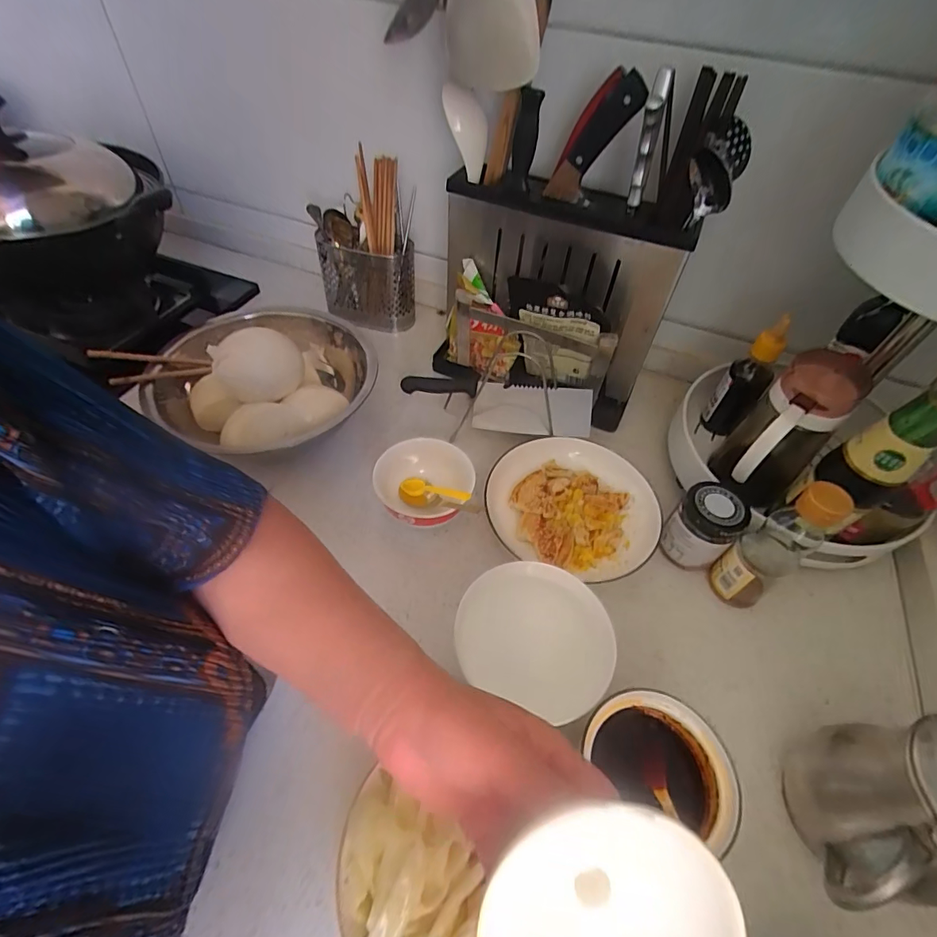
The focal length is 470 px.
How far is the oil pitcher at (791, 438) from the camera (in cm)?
52.3
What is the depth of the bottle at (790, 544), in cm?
46.8
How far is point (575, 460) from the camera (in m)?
0.549
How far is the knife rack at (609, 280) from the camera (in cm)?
64.5
